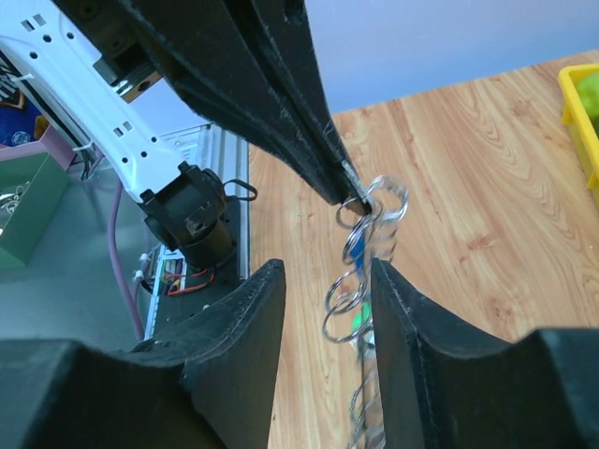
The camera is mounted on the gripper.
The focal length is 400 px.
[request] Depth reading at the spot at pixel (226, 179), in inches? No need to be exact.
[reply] From where the picture was taken, the spot at pixel (226, 179) is about 26 in away.
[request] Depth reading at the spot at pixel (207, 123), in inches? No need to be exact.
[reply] From where the picture was taken, the spot at pixel (207, 123) is about 30 in away.
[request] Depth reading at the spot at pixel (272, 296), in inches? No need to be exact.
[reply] From where the picture was taken, the spot at pixel (272, 296) is about 5 in away.
